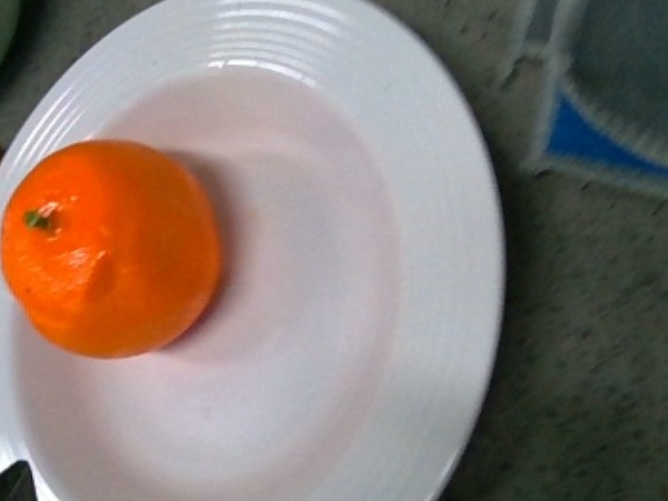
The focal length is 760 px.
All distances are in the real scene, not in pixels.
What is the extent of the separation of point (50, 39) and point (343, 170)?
19.8cm

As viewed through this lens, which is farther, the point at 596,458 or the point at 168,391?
the point at 168,391

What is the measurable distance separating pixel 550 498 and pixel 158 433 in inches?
5.12

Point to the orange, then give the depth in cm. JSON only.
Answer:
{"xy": [111, 248], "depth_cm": 22.6}

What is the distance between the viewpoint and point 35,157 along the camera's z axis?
29.3 centimetres

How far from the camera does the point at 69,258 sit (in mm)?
227

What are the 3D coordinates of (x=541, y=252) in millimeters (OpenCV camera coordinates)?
(59, 1, 222)

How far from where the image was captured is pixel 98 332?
0.757 feet

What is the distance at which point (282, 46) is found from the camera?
255mm

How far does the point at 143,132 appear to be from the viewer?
285mm

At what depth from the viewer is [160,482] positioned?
244 mm

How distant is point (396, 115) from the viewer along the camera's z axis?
226mm

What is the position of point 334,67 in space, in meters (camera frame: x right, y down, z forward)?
(0.000, -0.057, 0.242)

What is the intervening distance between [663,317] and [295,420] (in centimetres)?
10.9

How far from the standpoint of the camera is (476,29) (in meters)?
0.255

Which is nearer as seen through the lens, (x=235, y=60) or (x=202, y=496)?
(x=202, y=496)

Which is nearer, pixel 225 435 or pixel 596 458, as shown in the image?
pixel 596 458

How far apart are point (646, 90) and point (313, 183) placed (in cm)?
10.4
